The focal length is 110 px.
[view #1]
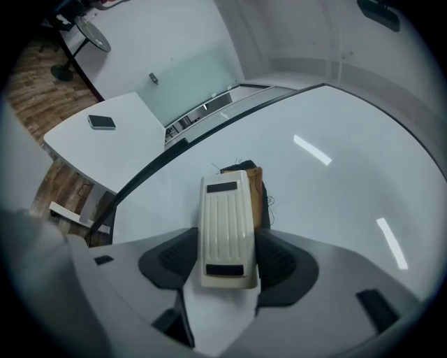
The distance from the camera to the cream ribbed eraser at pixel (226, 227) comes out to 9.1 cm.
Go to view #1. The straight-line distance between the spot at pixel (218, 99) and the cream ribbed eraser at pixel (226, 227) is 216.6 cm.
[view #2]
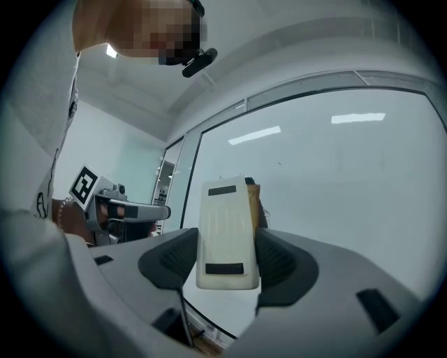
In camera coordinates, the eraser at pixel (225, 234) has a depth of 8.7 cm.
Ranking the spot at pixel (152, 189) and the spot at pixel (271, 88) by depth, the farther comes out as the spot at pixel (152, 189).
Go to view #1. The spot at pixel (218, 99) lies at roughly 165.8 cm from the camera.
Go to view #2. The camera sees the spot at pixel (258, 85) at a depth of 88.3 cm.
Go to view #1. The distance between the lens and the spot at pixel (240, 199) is 9.9 cm.
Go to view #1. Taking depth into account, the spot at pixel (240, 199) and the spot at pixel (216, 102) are 213.9 cm apart.
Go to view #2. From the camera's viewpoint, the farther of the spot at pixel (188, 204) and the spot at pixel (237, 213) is the spot at pixel (188, 204).
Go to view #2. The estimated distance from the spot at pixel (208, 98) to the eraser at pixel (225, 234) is 201.9 cm.
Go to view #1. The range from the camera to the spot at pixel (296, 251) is 4.7 cm.
